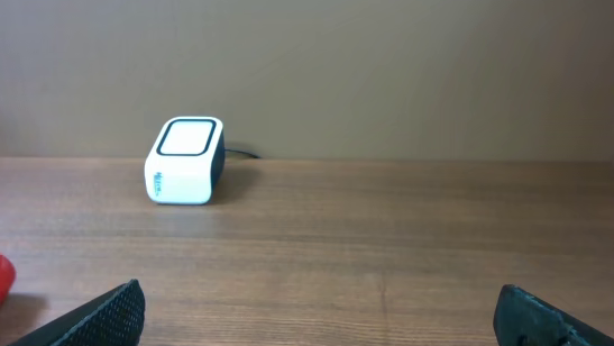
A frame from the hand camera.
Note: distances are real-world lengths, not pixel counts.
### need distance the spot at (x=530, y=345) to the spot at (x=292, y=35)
The estimated distance from the spot at (x=292, y=35) to the spot at (x=530, y=345) is 54.3 centimetres.

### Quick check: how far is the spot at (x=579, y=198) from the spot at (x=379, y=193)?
The actual distance between the spot at (x=579, y=198) and the spot at (x=379, y=193) is close to 29.2 centimetres.

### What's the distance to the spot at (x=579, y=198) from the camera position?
By my estimate, the spot at (x=579, y=198) is 51.3 centimetres from the camera.

